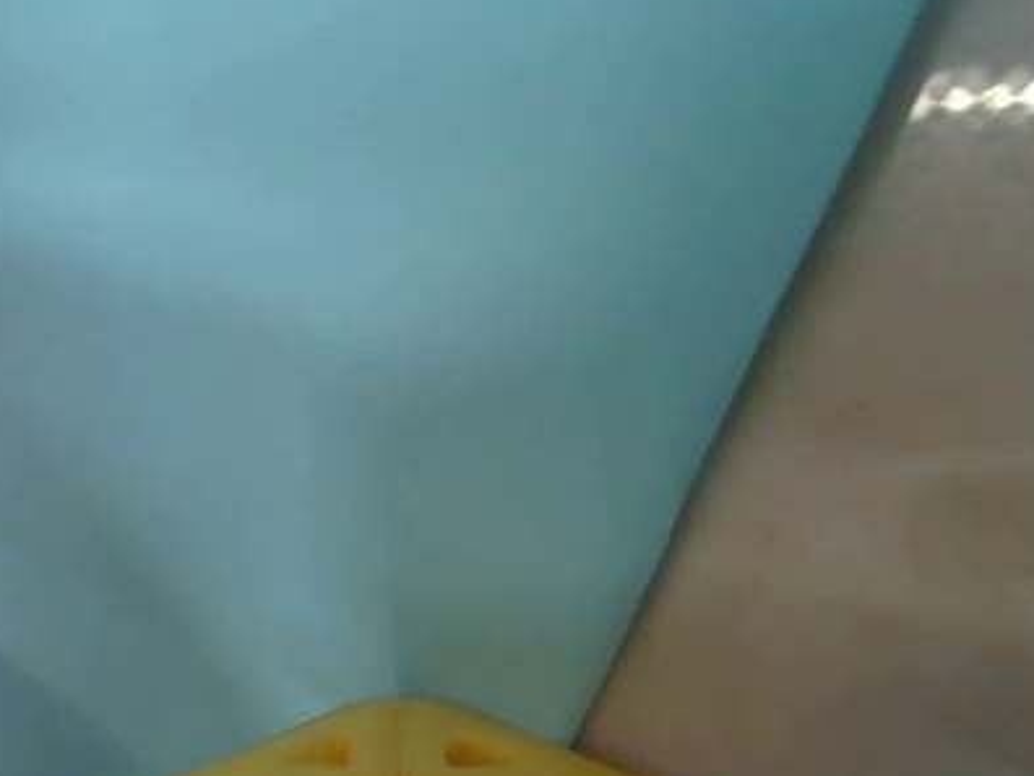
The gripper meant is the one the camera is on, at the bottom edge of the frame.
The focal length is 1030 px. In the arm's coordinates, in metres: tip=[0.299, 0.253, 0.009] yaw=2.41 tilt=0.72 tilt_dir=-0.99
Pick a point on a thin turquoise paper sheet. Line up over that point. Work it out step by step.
Thin turquoise paper sheet: pixel (418, 79)
Where the gripper would land: (418, 742)
Offset right in the picture ≈ 0.002 m
Offset up in the picture ≈ 0.059 m
Picture right, in the arm's axes = (cos(yaw), sin(yaw)) = (cos(2.41), sin(2.41)) = (-0.744, 0.668)
Picture up, in the arm's axes = (-sin(yaw), cos(yaw)) = (-0.668, -0.744)
Move = offset right * picture right + offset up * picture up = 0.002 * (-0.744, 0.668) + 0.059 * (-0.668, -0.744) = (-0.041, -0.043) m
New position = tip + move = (0.299, 0.253) + (-0.041, -0.043) = (0.258, 0.210) m
Length of the move = sqrt((-0.041)^2 + (-0.043)^2) = 0.059 m
Lined up to begin with (within 0.02 m)? 0.059 >= 0.02, so no
